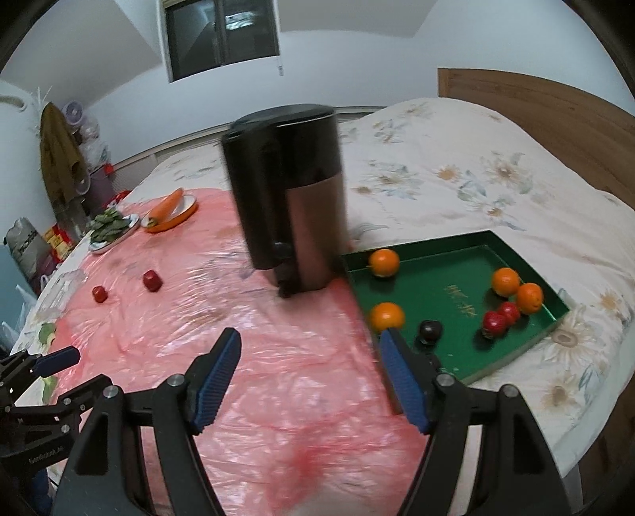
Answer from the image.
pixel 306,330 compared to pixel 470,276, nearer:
pixel 306,330
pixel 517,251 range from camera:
33.6 cm
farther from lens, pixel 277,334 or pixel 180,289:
pixel 180,289
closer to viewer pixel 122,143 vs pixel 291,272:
pixel 291,272
